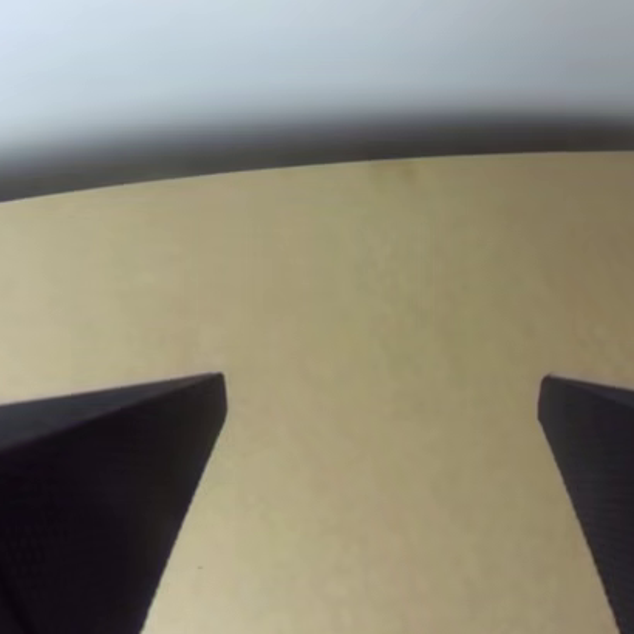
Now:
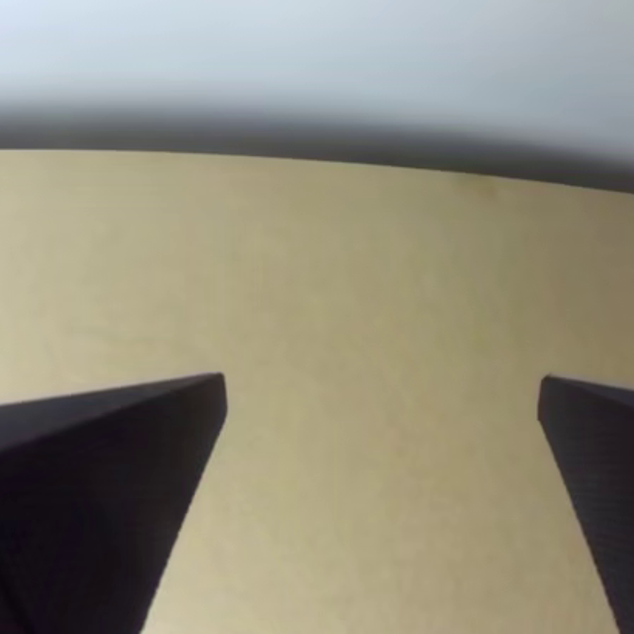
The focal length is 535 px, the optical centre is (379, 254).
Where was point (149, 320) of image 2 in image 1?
[44, 378]
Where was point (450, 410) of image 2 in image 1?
[376, 433]
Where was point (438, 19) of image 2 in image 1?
out of view
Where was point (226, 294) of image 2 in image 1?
[118, 338]
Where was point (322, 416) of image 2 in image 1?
[230, 458]
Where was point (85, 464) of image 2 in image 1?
on the gripper
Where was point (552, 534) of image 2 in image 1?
[512, 553]
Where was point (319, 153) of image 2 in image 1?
[234, 158]
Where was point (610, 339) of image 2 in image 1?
[563, 322]
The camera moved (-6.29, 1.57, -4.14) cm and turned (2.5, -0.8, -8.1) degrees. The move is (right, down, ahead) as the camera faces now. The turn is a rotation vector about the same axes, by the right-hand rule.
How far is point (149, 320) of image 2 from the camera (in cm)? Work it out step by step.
In image 1: (44, 378)
Lens distortion: too large to triangulate
Depth ≈ 31.2 cm
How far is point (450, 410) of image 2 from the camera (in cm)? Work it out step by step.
In image 1: (376, 433)
Lens distortion: too large to triangulate
Depth ≈ 35.3 cm
